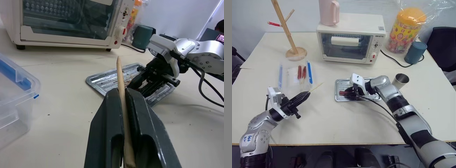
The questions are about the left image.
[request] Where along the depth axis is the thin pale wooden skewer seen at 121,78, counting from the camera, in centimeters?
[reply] Estimated at 11.7 cm.
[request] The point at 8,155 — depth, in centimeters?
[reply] It's roughly 14.0 cm from the lens.
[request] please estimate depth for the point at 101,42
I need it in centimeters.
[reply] Somewhere near 44.2 cm.
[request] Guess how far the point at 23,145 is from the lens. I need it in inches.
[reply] It's roughly 6.0 in from the lens.
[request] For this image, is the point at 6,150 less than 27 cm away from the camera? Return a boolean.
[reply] True
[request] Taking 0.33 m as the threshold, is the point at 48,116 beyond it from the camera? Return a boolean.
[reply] False
